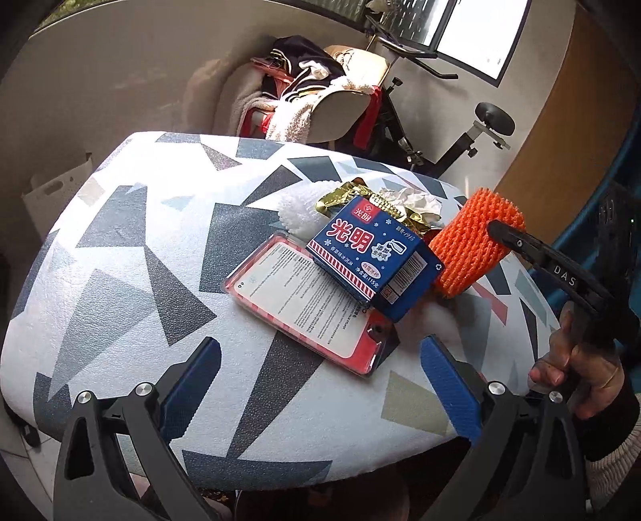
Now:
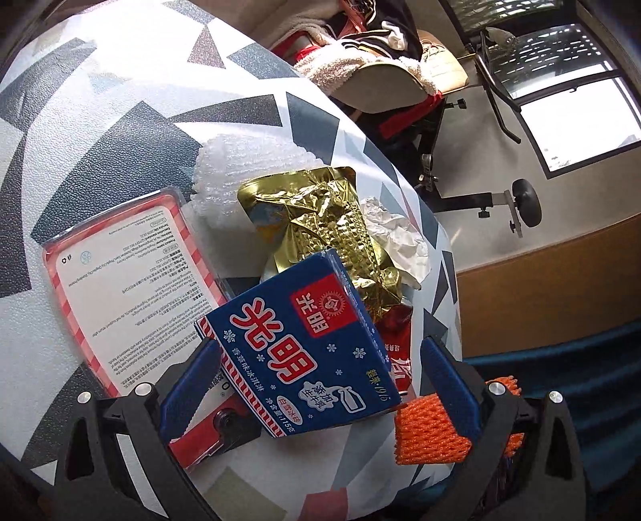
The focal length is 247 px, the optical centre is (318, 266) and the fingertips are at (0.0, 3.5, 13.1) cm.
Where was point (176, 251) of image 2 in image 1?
[300, 258]
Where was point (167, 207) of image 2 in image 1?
[281, 241]
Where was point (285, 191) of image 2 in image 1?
[336, 199]
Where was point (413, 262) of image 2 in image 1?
[427, 208]
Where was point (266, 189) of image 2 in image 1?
[327, 201]
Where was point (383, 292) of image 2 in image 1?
[416, 225]
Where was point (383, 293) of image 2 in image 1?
[416, 225]
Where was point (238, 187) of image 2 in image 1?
[314, 206]
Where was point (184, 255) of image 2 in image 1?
[305, 258]
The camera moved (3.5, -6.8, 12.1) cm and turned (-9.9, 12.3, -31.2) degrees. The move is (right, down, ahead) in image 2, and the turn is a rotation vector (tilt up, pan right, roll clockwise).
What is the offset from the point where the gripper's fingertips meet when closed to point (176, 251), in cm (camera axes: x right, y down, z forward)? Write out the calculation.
In image 1: (300, 258)
Lens distortion: too large to triangulate
Estimated depth ≈ 13.6 cm
Right of the camera ≈ -8.9 cm
Down from the camera ≈ -1.0 cm
From the fingertips = (right, down, depth) - fingertips = (-8.9, -1.0, 13.6) - (0.0, 3.5, 13.1) = (-8.9, -4.5, 0.5) cm
Would closing now pinch that exact spot? no
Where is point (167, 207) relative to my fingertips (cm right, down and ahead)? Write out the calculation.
In image 1: (281, 241)
Lens distortion: too large to triangulate
Estimated depth ≈ 13.6 cm
Right of the camera ≈ -9.9 cm
Down from the camera ≈ -3.8 cm
From the fingertips = (right, down, depth) - fingertips = (-9.9, -3.8, 13.6) - (0.0, 3.5, 13.1) = (-9.9, -7.3, 0.5) cm
Would closing now pinch that exact spot? no
